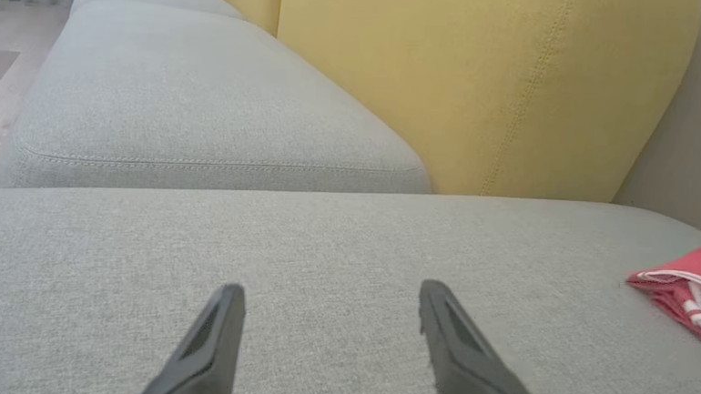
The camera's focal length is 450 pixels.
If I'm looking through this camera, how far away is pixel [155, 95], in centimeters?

58.7

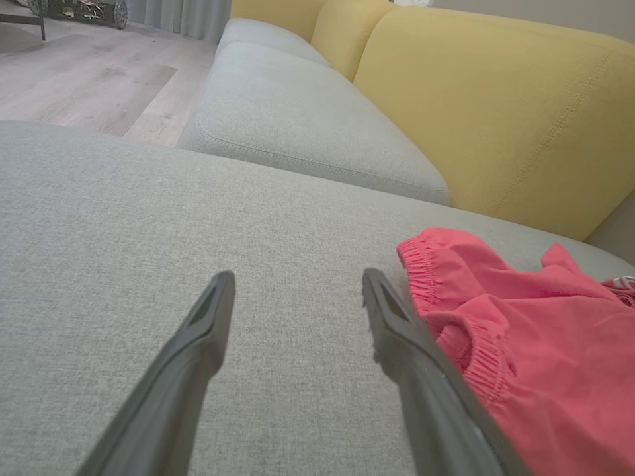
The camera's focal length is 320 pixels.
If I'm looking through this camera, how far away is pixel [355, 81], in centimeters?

147.8

